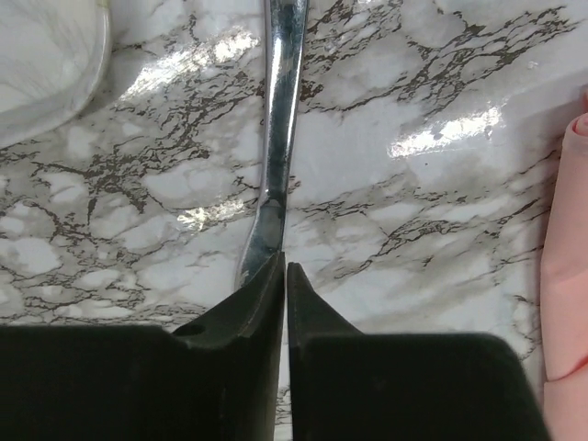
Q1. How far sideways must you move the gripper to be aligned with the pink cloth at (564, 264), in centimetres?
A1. 13.5 centimetres right.

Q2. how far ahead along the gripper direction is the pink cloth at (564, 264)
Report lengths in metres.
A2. About 0.013 metres along the axis.

